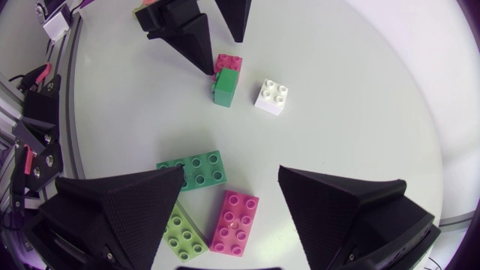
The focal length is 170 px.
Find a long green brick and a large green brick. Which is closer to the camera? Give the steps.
Long green brick: pixel (182, 235), depth ~ 12.4 cm
Large green brick: pixel (204, 169), depth ~ 15.2 cm
Comparison: 12.4 < 15.2
Closer to the camera: long green brick
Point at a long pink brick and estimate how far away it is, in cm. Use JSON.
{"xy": [238, 208], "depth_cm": 14.3}
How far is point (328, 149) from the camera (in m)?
0.194
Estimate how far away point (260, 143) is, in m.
0.187
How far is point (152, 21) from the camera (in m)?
0.095
